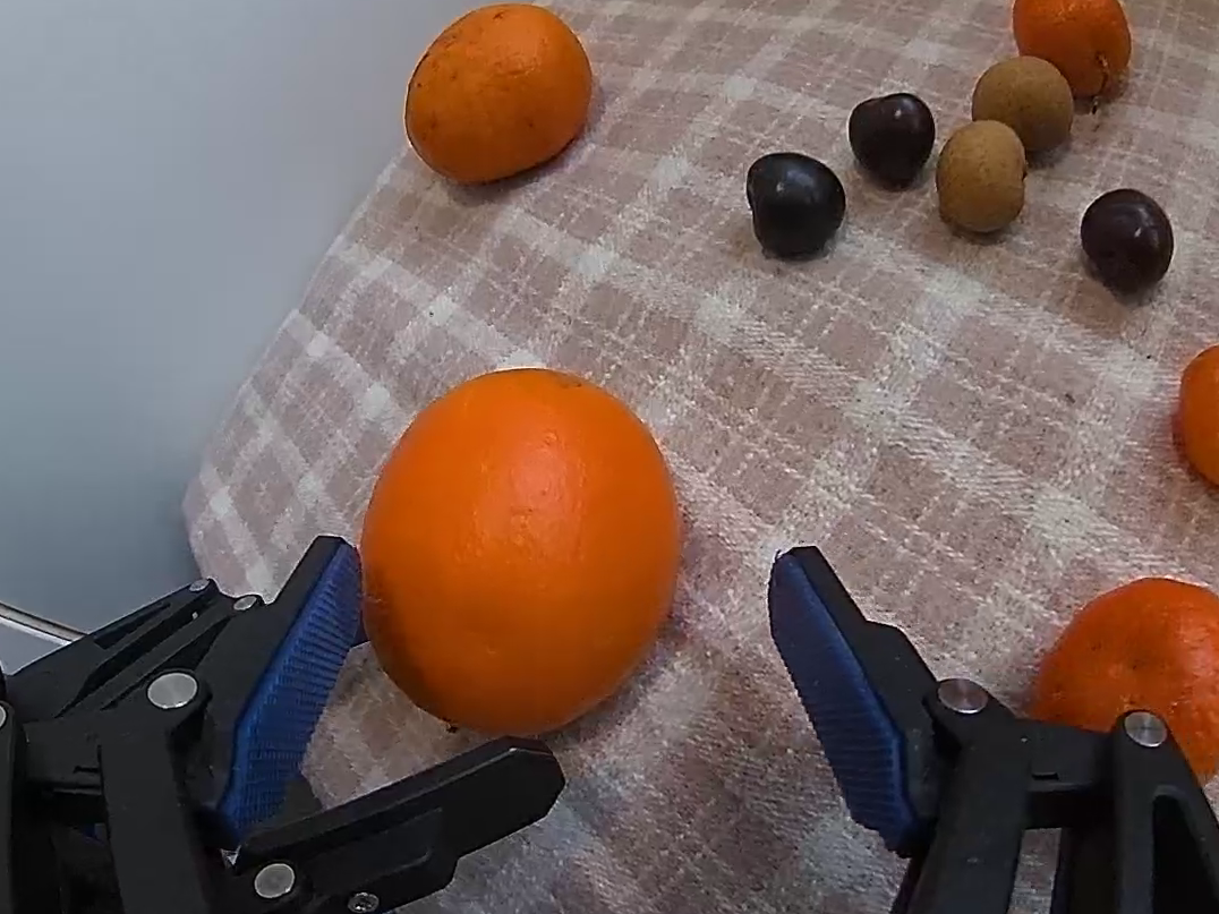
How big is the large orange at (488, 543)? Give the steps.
Real size ≈ 5.9 cm
Edges: (367, 513), (673, 589)
Size in the image = √((673 − 367)² + (589 − 513)²) = 315 px
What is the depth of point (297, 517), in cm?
22.9
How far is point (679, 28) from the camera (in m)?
0.251
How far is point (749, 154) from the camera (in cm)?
20.0
